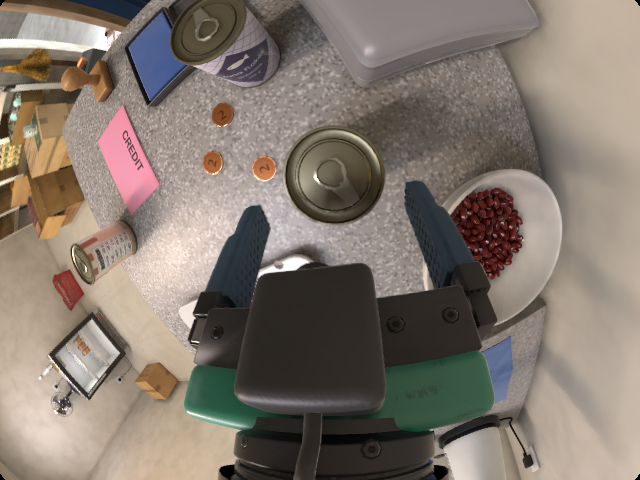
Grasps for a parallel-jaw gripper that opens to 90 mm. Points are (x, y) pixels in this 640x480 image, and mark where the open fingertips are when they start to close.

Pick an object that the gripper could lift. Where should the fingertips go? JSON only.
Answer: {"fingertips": [[280, 153], [390, 192]]}

